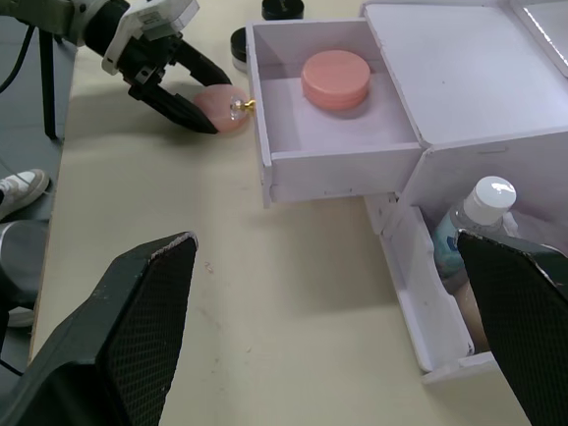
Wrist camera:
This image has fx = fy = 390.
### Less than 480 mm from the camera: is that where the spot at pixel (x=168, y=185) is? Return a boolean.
True

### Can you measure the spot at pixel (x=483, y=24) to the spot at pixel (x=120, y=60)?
It comes to 308 mm.

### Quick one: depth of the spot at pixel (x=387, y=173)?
251 mm from the camera.

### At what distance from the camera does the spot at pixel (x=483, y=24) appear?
It's about 306 mm away.

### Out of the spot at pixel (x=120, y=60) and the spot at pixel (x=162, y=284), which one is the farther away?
It's the spot at pixel (x=120, y=60).

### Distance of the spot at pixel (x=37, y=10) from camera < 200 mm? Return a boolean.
False

